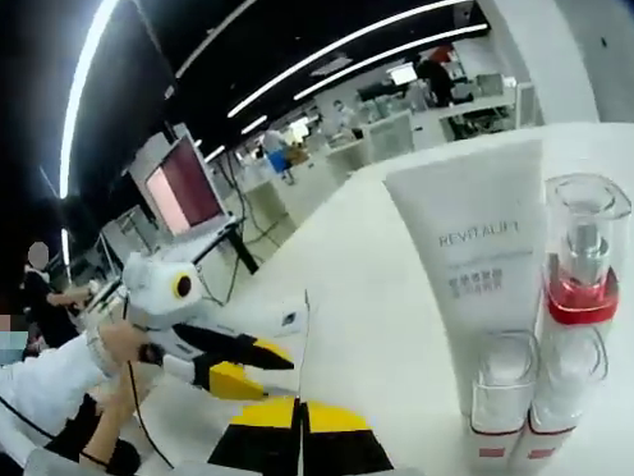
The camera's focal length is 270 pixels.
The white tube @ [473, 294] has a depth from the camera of 0.093 metres.
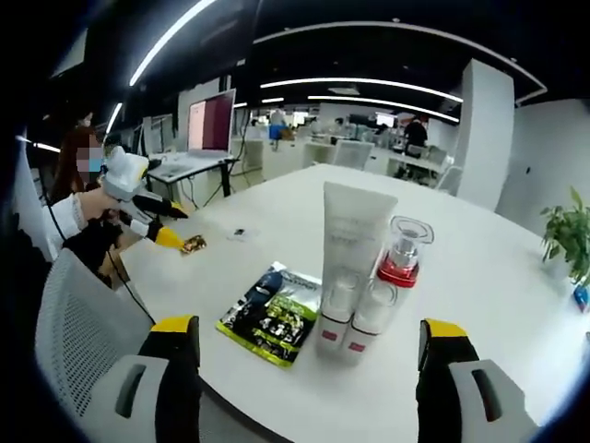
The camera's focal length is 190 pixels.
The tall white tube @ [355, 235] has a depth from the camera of 0.158 metres.
